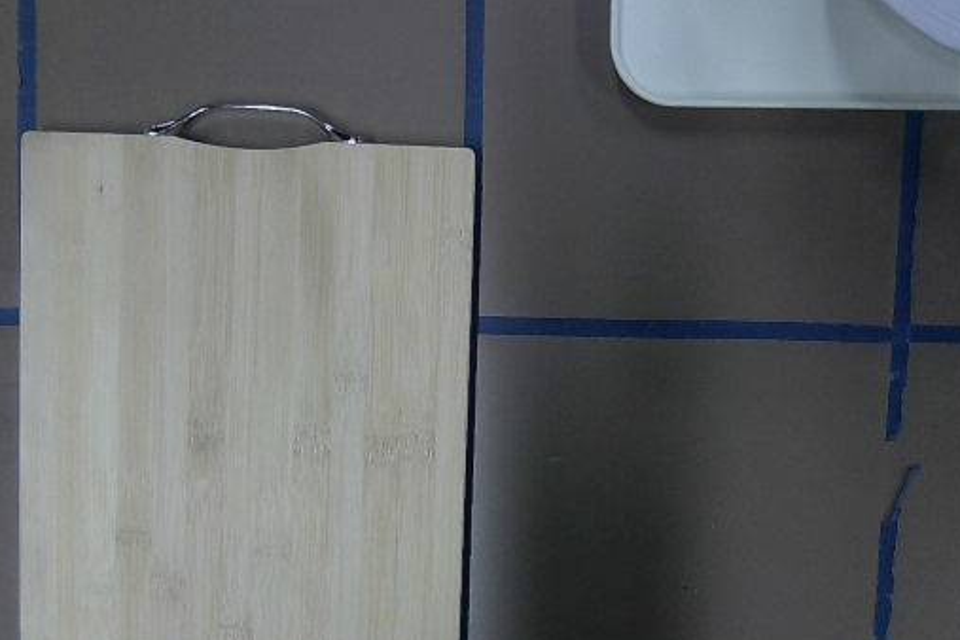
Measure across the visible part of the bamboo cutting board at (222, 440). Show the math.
Actual size ≈ 23.7 cm
Opposite edges: (22, 435), (465, 448)
Size in pixels = sqrt((465 - 22)^2 + (448 - 435)^2) = 443 px
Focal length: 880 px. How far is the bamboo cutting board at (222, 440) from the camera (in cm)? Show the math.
Distance = focal length * actual size / size in pixels = 880 * 23.7 / 443 = 47.1 cm
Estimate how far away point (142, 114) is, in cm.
47.2
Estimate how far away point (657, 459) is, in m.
0.489
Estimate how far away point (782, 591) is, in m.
0.495
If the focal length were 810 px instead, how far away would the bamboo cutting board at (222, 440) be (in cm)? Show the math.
Distance = focal length * actual size / size in pixels = 810 * 23.7 / 443 = 43.3 cm
